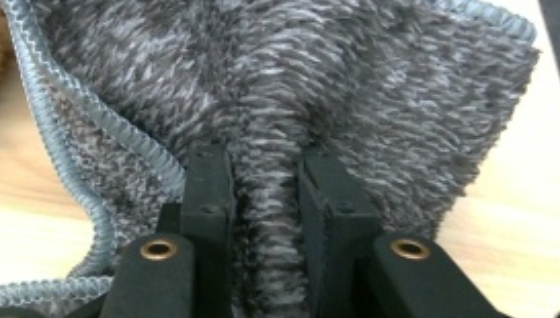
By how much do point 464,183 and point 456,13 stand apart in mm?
41

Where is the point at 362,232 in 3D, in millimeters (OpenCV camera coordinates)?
(13, 12, 78)

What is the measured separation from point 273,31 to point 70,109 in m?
0.049

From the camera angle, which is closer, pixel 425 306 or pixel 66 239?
pixel 425 306

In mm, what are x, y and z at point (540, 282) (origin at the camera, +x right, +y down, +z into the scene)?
(80, 38, 151)

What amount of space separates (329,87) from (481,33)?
0.112ft

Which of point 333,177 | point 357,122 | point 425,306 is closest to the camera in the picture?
point 425,306

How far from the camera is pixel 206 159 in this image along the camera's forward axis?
3.68 inches

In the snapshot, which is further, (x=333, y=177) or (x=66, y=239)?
(x=66, y=239)

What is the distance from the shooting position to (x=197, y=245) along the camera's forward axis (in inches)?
2.93

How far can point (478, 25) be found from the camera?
10.2 cm

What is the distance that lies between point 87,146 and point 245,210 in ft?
0.143

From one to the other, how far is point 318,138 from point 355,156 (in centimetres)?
1.2

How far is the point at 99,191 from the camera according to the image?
0.113 meters

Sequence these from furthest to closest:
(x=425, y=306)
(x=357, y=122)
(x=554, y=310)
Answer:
(x=554, y=310)
(x=357, y=122)
(x=425, y=306)

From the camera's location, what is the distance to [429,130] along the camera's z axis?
11.1 cm

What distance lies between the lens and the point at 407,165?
11.5 cm

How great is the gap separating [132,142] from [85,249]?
0.067 metres

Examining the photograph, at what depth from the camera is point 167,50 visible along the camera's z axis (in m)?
0.103

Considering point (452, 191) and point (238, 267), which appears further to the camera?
point (452, 191)

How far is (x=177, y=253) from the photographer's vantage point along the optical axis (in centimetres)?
6.8

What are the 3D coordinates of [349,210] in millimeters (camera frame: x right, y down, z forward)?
(11, 9, 78)

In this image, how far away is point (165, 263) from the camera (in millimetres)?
65
